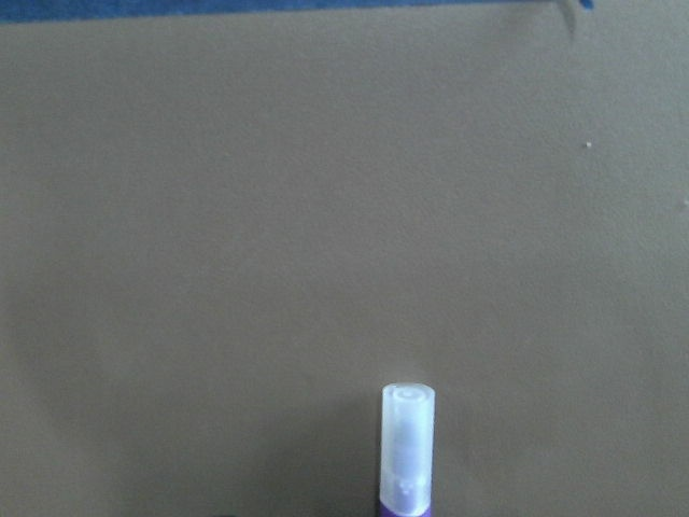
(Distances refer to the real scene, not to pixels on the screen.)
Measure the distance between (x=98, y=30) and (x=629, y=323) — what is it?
0.182m

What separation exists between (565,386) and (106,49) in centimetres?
17.2

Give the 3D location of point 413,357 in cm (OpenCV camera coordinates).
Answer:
(2.1, 3.1, 15.6)

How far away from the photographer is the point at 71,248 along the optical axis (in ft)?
0.490

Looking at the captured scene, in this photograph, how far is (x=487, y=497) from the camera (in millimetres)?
163

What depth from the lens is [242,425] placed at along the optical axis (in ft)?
0.517

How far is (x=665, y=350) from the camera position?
0.158 metres

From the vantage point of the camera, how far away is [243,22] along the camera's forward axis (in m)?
0.142

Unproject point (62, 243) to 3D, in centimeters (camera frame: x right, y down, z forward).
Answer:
(-8.5, -0.4, 14.9)

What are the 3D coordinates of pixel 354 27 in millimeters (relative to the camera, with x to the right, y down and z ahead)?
(3, -66, 143)

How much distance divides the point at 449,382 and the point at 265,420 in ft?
0.195

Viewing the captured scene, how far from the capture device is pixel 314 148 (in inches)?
5.79

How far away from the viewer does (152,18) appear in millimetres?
141

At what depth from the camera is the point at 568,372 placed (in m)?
0.158

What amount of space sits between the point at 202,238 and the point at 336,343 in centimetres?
5.2

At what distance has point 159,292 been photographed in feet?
0.498

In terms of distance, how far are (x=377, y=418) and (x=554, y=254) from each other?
0.075 meters

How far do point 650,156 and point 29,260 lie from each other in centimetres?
19.0
